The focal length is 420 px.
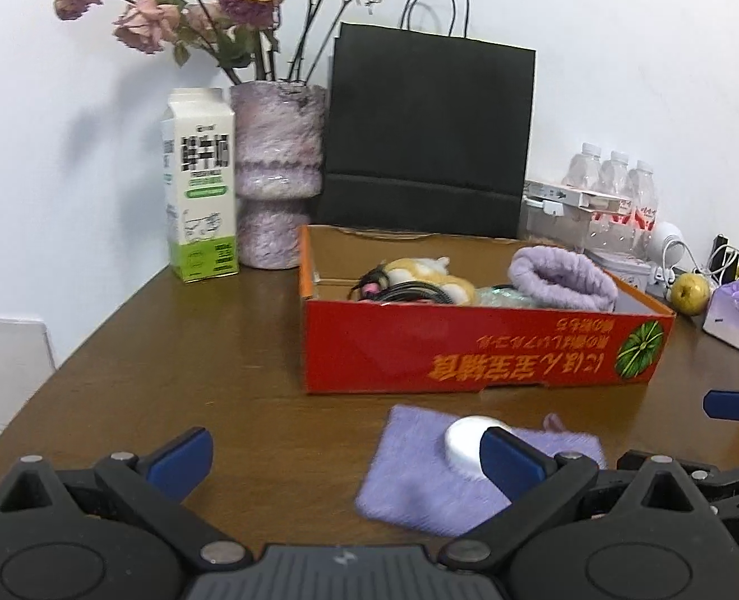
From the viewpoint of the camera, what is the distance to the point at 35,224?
1.915 ft

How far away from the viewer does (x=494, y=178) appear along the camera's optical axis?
19.96 inches

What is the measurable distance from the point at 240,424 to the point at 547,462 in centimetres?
20.1

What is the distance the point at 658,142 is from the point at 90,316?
1.109m

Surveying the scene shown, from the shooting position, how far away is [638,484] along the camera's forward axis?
0.236ft

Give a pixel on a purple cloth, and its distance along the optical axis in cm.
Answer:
[416,481], 21.0 cm

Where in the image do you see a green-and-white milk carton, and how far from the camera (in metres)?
(201,185), 0.443 metres

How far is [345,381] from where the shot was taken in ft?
0.930

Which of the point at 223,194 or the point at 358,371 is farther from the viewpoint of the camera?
the point at 223,194

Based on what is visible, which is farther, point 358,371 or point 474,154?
point 474,154

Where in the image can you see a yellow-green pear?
[690, 291]

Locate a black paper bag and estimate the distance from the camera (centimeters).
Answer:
[429, 133], 48.9 centimeters

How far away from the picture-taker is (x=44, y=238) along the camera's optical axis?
595 millimetres

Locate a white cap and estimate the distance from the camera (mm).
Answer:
[467,441], 223 mm

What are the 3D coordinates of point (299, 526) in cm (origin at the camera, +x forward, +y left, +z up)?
(18.1, 3.3, -11.0)

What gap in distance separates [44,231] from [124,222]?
7.35 inches

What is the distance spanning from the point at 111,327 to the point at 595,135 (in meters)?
0.748

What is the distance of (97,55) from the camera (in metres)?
0.493

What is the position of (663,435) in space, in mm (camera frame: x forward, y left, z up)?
(260, -236, -102)

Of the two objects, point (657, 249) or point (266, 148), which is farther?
point (657, 249)

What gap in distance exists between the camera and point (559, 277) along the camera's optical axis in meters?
0.345

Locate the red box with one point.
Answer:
(461, 346)

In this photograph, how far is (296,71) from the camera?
44.2 centimetres
